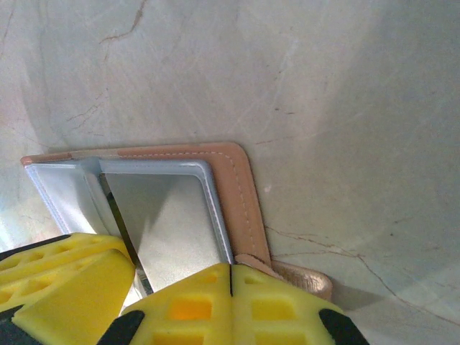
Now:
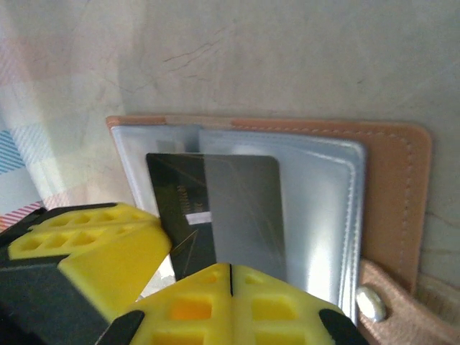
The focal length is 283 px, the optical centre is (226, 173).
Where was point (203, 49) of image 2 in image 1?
[92, 111]
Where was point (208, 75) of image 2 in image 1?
[101, 131]
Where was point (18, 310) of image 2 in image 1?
out of view
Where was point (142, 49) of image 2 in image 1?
[49, 111]
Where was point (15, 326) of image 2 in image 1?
out of view
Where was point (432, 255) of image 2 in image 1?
[276, 257]
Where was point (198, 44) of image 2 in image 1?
[88, 107]
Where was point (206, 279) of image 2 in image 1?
on the gripper
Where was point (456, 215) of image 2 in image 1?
[278, 225]
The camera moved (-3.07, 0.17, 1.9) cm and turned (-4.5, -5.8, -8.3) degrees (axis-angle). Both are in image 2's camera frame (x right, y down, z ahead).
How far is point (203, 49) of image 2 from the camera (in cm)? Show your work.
Match in image 1: (92, 111)
Lens distortion: small
With the camera's turn undone = (92, 111) rotated by (4.5, 5.8, 8.3) degrees = (134, 74)
Shift in x = 134 - 203 = -69 px
Pixels from centre = 134 - 226 = -92 px
Depth = (focal length · move right - pixels from centre · move ahead) / shift = (283 · (-3.07) - (-92) · 1.9) / (-69) = (-868.81 - (-174.8)) / (-69) = -694.01 / (-69) = 10.1 cm
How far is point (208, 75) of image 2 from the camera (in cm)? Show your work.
Match in image 1: (101, 131)
Lens distortion: small
With the camera's turn undone = (101, 131) rotated by (4.5, 5.8, 8.3) degrees = (141, 95)
Shift in x = 141 - 208 = -67 px
Pixels from centre = 141 - 226 = -85 px
Depth = (focal length · move right - pixels from centre · move ahead) / shift = (283 · (-3.07) - (-85) · 1.9) / (-67) = (-868.81 - (-161.5)) / (-67) = -707.31 / (-67) = 10.6 cm
